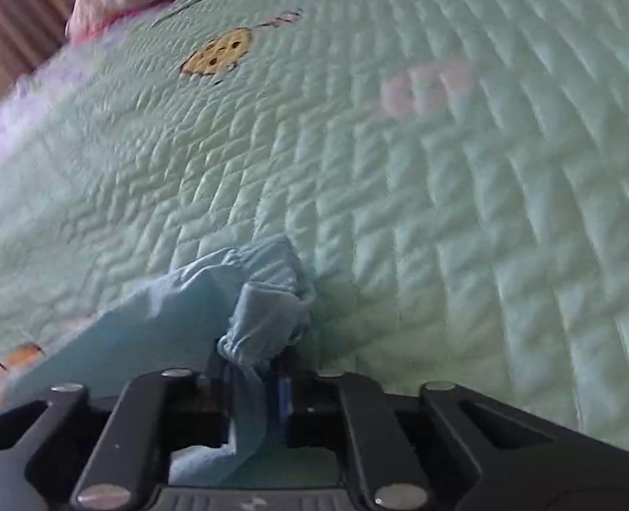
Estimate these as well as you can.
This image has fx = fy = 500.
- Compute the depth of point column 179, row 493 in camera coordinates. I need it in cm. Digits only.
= 6
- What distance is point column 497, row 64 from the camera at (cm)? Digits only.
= 22
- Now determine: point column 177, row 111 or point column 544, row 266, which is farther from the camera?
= point column 177, row 111
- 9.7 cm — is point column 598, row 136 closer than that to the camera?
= no
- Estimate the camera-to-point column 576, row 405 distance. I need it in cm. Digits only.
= 11
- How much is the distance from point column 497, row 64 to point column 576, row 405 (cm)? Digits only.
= 17
